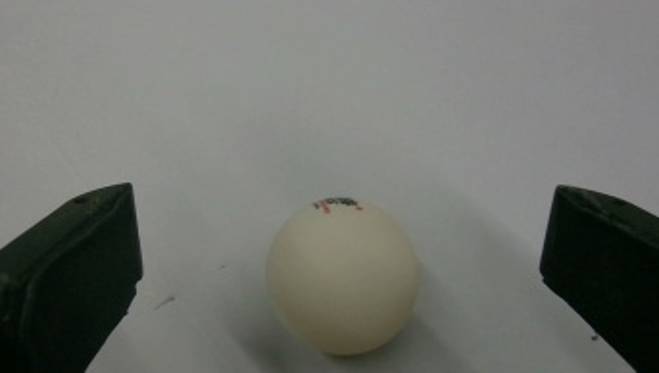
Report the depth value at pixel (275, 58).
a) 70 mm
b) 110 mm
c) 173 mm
c
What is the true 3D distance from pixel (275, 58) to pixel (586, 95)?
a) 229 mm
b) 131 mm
b
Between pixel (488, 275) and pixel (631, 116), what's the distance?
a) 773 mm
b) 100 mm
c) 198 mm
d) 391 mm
b
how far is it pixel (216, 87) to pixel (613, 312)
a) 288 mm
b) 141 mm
b
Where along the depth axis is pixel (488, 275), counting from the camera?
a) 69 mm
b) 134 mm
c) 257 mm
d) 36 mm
b
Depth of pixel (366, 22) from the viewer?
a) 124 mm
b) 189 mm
b
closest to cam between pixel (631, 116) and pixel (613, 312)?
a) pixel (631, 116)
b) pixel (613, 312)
b
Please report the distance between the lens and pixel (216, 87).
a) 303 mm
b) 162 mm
b
